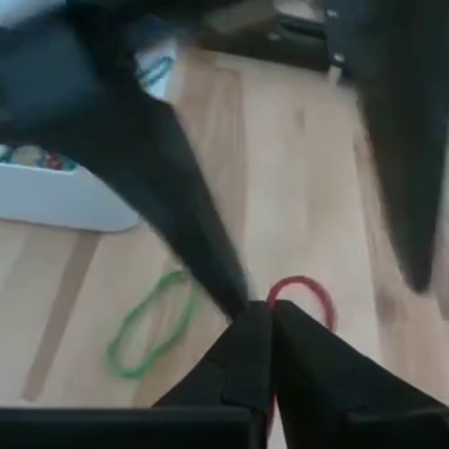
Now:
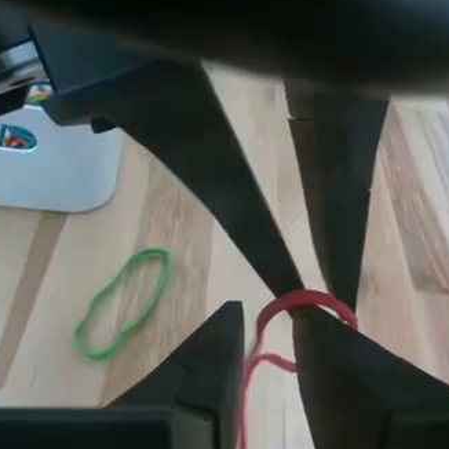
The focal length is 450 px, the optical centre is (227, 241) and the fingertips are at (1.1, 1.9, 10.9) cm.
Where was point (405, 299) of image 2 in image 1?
[431, 326]
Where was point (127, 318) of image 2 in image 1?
[157, 338]
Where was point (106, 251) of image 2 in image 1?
[139, 270]
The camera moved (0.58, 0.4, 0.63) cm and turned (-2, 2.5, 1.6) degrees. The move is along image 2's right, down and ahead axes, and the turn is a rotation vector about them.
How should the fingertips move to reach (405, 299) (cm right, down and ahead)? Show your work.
Match in image 1: (431, 326)
Lens distortion: small
Corrected for the turn = (431, 326) rotated by (2, -2.5, -1.6) degrees = (409, 303)
Shift in x = 409 - 405 = 4 px, too small to triangulate
Depth: about 27.8 cm
Right of the camera = (x - centre x) * depth / focal length = (405 - 227) * 27.8 / 450 = 11.0 cm
Down from the camera = (y - centre y) * depth / focal length = (299 - 241) * 27.8 / 450 = 3.6 cm
Offset = (right, down, depth) - fingertips = (11.0, 3.6, 27.8) - (1.1, 1.9, 10.9) = (9.9, 1.7, 16.9) cm
Between the fingers? no
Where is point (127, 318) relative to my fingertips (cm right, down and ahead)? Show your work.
Match in image 1: (157, 338)
Lens distortion: small
Corrected for the turn = (157, 338) rotated by (2, -2.5, -1.6) degrees = (140, 325)
Shift in x = 140 - 127 = 13 px
Pixels from centre = 140 - 227 = -87 px
Depth = (focal length * move right - pixels from centre * move ahead) / shift = (450 * 0.58 - (-87) * 0.63) / 13 = (261 - (-54.81)) / 13 = 315.81 / 13 = 24.3 cm
Right of the camera = (x - centre x) * depth / focal length = (127 - 227) * 24.3 / 450 = -5.4 cm
Down from the camera = (y - centre y) * depth / focal length = (318 - 241) * 24.3 / 450 = 4.2 cm
Offset = (right, down, depth) - fingertips = (-5.4, 4.2, 24.3) - (1.1, 1.9, 10.9) = (-6.5, 2.3, 13.4) cm
Between the fingers? no
